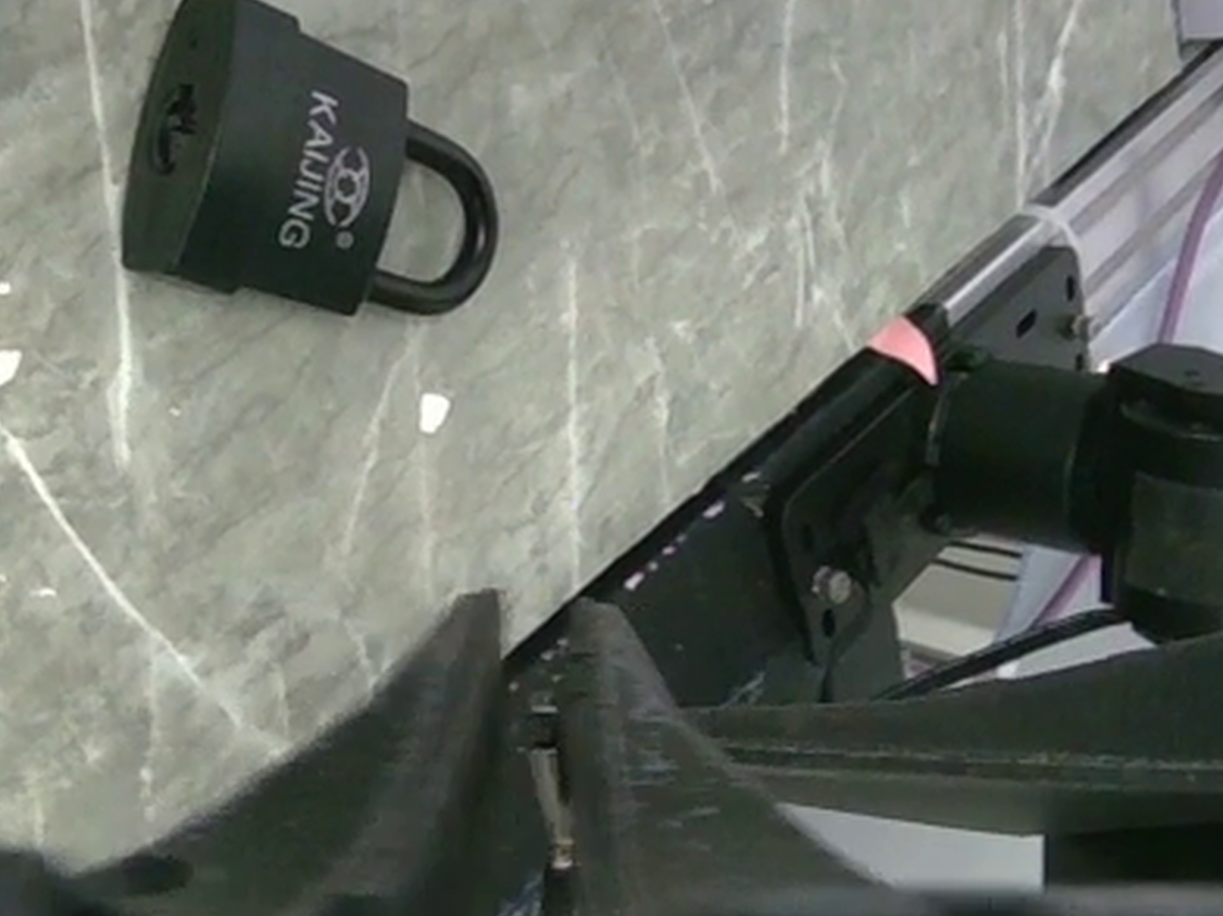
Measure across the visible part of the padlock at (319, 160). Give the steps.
Physical span ≈ 5.1 cm
Endpoints: (288, 297), (344, 53)
Span in the image = √((344 - 288)² + (297 - 53)²) = 250 px
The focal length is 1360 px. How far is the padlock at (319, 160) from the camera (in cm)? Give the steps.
Distance from the camera = focal length × physical span / span in the image = 1360 × 5.1 / 250 = 27.7 cm
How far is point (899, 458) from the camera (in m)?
0.468
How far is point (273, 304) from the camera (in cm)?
30.0
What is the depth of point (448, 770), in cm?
9.5
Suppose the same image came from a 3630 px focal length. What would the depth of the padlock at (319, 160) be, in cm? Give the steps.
Distance from the camera = focal length × physical span / span in the image = 3630 × 5.1 / 250 = 74.1 cm
